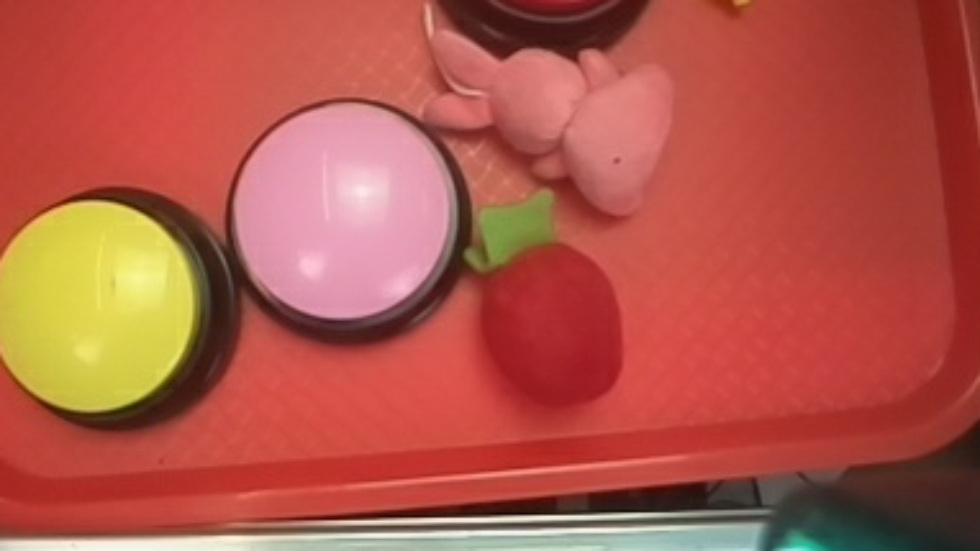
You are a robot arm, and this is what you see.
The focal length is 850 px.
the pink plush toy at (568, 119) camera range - 28.5 cm.
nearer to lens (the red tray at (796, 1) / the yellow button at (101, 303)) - The yellow button.
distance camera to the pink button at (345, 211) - 27.9 cm.
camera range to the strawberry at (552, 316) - 27.8 cm.
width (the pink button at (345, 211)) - 8.0 cm.
